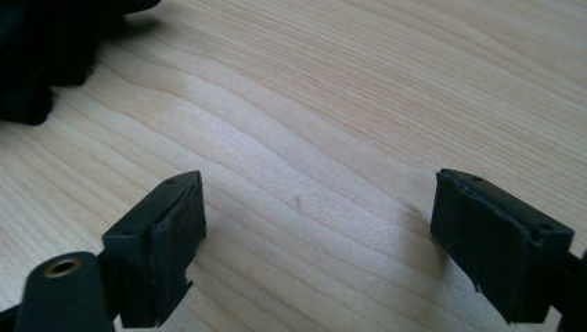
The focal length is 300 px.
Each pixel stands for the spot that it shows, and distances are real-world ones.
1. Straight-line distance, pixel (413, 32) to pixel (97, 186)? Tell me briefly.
6 inches or so.
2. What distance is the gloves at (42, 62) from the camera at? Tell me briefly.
Approximately 5 inches.
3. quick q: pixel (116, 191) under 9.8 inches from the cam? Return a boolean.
true
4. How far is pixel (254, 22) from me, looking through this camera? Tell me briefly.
Estimated at 6 inches.
